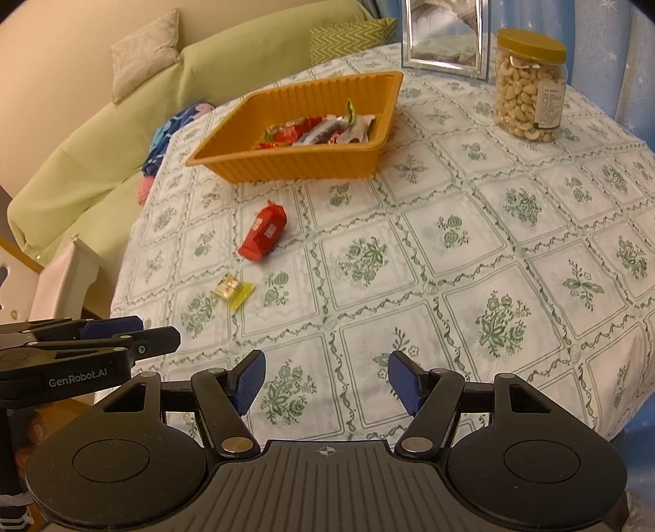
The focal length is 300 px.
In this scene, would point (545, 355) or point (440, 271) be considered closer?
point (545, 355)

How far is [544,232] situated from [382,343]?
7.41 inches

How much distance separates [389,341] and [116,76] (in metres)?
1.809

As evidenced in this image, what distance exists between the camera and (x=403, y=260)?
0.266 metres

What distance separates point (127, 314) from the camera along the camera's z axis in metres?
0.333

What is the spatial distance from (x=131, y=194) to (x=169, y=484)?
5.494 feet

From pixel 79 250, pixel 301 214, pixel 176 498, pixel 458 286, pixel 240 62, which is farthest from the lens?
pixel 240 62

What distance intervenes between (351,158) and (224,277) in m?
0.182

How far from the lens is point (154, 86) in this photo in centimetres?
110.1

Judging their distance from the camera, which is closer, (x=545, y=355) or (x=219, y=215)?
(x=545, y=355)

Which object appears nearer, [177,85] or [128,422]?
[128,422]

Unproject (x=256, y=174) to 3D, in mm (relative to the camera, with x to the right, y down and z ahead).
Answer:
(-92, -142, 377)

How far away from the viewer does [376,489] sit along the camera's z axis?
0.146 feet

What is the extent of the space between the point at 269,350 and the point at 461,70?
21.47 inches

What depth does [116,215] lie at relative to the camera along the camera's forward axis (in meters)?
1.261

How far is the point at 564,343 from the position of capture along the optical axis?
0.177 meters

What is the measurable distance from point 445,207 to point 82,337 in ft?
1.107

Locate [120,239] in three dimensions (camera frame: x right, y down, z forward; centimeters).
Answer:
(-92.4, -19.6, 113.4)

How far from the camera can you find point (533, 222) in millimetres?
243

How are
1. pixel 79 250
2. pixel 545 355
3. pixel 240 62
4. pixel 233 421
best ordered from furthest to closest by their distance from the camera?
pixel 240 62 > pixel 79 250 > pixel 545 355 > pixel 233 421

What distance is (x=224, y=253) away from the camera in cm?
33.6

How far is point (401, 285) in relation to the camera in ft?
0.831

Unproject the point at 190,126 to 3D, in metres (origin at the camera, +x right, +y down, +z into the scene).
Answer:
(-0.338, -0.387, 0.632)
